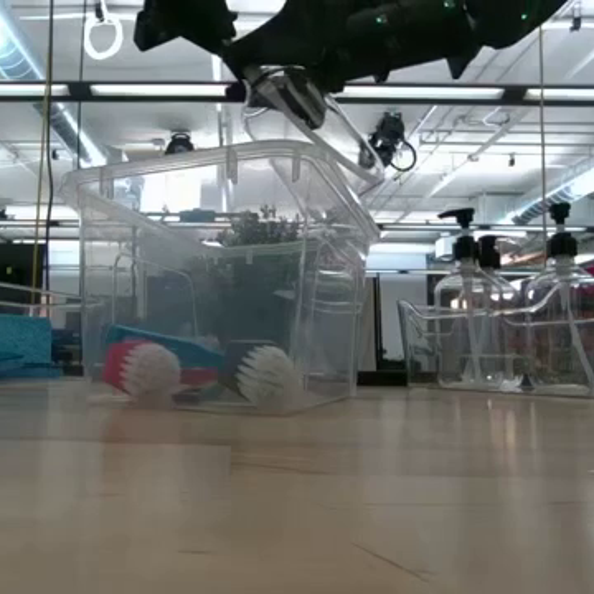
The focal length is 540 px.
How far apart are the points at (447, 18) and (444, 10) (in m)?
0.007
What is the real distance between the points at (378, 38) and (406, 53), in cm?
3.1
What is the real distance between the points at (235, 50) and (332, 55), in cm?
9.2
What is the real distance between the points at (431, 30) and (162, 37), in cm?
26.5
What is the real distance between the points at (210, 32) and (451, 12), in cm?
20.6
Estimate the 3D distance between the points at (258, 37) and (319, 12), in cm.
5.3
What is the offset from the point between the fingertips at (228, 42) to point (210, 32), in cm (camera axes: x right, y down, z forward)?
-1.6, -1.4, 1.0
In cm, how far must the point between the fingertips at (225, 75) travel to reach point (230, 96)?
2.7
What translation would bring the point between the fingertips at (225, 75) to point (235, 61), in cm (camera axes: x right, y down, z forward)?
0.9, 0.1, -3.0
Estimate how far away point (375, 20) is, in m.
0.451
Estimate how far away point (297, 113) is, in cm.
52.1
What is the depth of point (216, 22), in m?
0.457
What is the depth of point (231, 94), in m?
0.506
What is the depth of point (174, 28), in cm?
49.2
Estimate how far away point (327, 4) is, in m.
0.385
